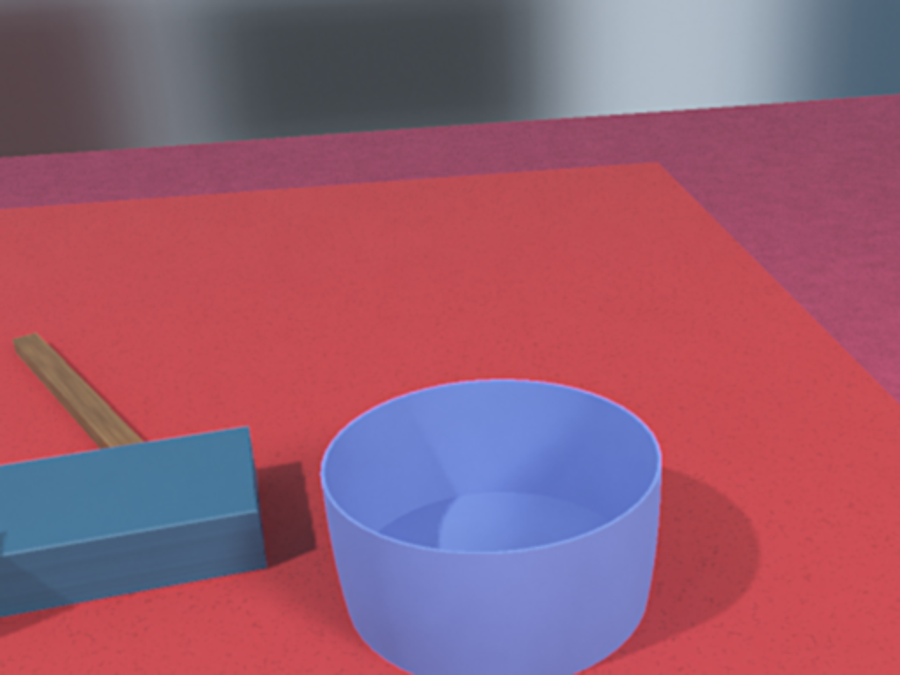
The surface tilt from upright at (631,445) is 1°.
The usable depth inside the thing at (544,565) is 5 cm.
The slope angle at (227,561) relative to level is 90°.
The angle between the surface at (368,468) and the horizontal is 87°.
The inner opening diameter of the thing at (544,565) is 12 cm.
